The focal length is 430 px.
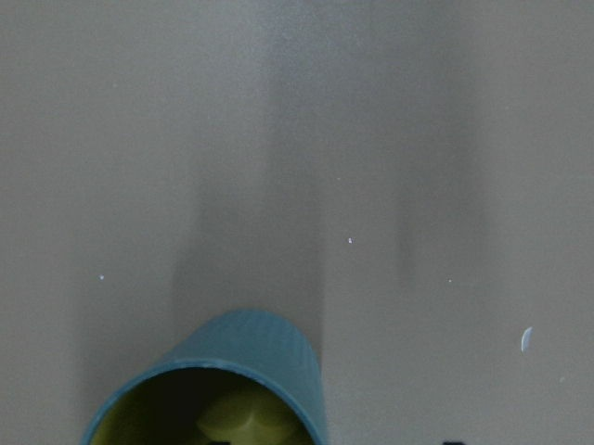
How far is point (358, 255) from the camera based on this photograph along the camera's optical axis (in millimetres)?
226

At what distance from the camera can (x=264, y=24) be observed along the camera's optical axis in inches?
8.98

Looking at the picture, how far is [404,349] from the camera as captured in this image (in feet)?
0.74

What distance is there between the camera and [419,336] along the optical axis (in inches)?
8.86

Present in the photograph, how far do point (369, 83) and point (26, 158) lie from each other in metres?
0.19

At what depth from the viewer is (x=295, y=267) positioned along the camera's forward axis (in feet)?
0.75

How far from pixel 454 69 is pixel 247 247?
14.3cm

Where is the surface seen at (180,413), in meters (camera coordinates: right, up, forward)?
(-0.060, -0.099, 0.221)

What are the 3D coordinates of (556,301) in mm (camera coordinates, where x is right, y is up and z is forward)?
(134, -42, 223)

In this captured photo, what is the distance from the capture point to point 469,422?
0.735 feet

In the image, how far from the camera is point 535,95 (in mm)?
223

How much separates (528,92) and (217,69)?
0.16 m

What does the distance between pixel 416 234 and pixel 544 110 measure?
0.09 m

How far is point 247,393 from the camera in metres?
0.23

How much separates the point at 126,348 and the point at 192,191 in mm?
91

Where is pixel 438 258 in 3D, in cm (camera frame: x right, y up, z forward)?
(7.3, -1.9, 22.5)

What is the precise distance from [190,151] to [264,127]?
0.137ft

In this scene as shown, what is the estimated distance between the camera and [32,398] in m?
0.23
